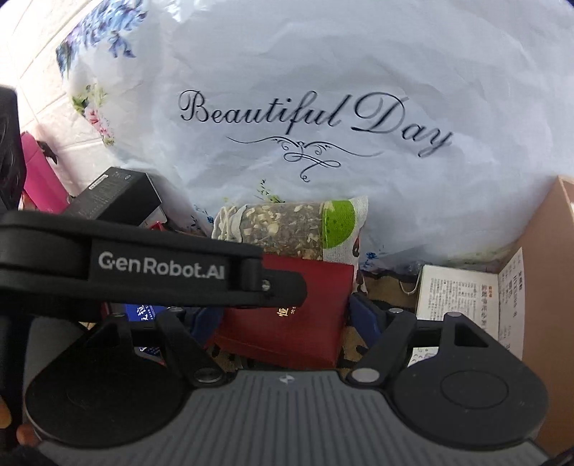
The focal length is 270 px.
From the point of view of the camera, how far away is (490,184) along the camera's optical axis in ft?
0.40

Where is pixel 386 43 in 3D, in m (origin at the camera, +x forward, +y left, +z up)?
(0.090, -0.043, 0.084)

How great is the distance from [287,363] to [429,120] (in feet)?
0.49

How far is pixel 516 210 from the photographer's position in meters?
0.12

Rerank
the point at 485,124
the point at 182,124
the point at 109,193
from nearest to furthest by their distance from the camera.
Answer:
the point at 485,124 → the point at 182,124 → the point at 109,193

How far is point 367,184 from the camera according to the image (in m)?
0.16

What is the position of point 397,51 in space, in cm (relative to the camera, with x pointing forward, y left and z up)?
(9.1, -4.8, 8.1)

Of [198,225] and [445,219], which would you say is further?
[198,225]

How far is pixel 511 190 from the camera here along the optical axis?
4.57 inches

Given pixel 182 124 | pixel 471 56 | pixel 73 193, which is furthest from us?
pixel 73 193

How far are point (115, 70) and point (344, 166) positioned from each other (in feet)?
0.60

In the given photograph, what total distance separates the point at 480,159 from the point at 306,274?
0.413 feet

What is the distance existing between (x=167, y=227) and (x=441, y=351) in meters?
0.30

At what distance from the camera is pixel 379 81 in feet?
0.35

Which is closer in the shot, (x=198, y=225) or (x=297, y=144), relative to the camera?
(x=297, y=144)

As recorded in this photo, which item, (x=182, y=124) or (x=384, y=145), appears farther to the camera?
(x=182, y=124)

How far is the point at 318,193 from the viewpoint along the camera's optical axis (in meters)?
0.18

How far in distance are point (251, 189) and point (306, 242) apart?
0.215 ft

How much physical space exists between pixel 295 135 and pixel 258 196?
0.240 feet

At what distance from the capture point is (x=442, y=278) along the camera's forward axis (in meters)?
0.18

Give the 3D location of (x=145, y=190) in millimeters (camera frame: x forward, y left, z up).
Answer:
(256, 154, 48)

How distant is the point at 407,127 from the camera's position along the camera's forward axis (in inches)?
4.75

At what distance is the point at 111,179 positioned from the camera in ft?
0.84
